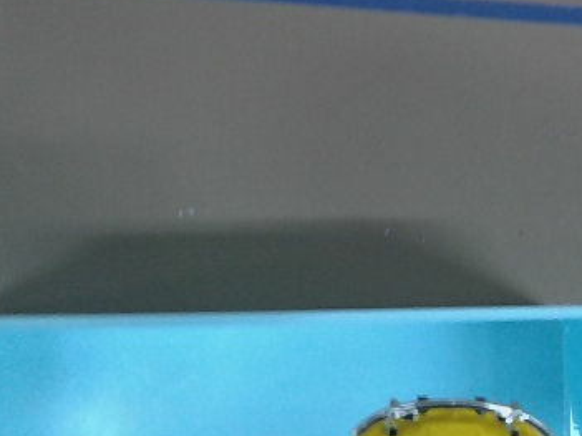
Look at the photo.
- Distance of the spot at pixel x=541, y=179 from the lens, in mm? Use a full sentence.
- The depth of the spot at pixel x=541, y=179 is 378 mm.
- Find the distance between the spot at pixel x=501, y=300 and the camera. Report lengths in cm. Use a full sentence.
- The depth of the spot at pixel x=501, y=300 is 37.6 cm.
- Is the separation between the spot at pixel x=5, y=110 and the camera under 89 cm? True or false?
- true
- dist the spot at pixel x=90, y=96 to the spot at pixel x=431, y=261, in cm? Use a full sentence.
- The spot at pixel x=431, y=261 lies at a distance from the spot at pixel x=90, y=96 of about 19.0 cm.
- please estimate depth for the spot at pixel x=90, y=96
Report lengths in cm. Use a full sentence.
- In this image, the depth of the spot at pixel x=90, y=96 is roughly 39.7 cm.
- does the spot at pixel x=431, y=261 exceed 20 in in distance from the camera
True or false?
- false
